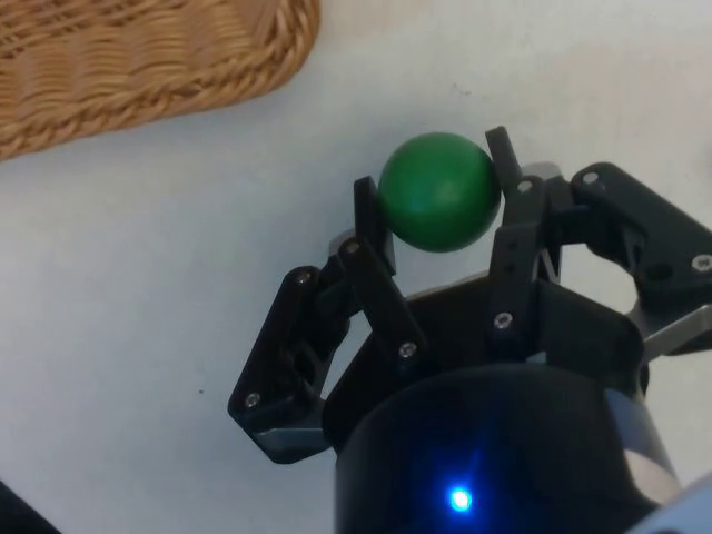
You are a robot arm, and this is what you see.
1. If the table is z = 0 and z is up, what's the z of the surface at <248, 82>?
Its height is 66 millimetres.
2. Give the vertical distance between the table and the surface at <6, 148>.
It's 62 millimetres up.
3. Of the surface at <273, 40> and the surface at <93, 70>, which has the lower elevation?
It's the surface at <93, 70>.
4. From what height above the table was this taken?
The camera is at 298 millimetres.
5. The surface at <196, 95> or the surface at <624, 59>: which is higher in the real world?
The surface at <196, 95> is higher.
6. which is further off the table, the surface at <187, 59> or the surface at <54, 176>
The surface at <187, 59> is higher.
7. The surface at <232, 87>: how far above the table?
It's 65 millimetres up.
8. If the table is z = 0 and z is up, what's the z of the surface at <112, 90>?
It's 55 millimetres up.
